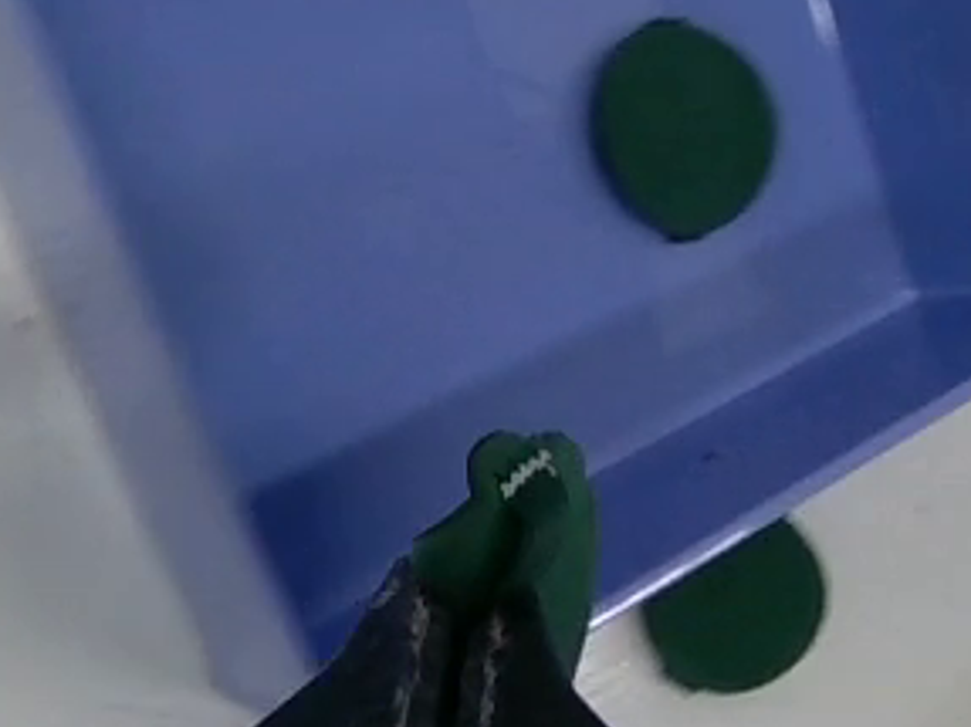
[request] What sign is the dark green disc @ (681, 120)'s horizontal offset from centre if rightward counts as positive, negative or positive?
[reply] Positive
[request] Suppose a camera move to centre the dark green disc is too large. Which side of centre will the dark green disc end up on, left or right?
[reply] Left
